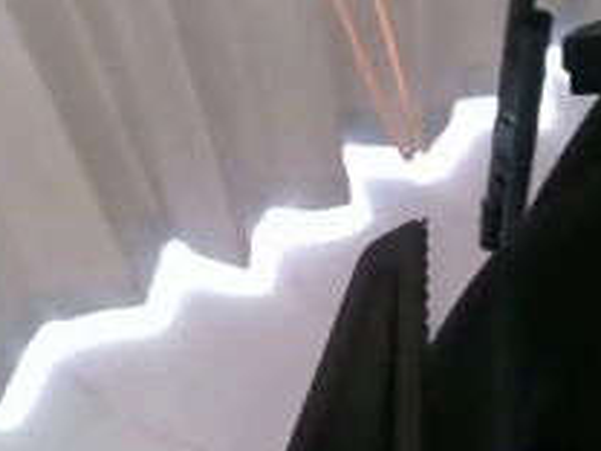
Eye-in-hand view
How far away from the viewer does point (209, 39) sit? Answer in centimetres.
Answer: approximately 115.1 cm
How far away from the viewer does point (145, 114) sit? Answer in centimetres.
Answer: approximately 121.2 cm
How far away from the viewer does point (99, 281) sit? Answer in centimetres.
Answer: approximately 132.6 cm
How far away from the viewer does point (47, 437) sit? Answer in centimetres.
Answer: approximately 129.9 cm
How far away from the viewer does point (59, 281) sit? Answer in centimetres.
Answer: approximately 130.6 cm
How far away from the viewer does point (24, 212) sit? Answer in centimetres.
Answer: approximately 120.5 cm
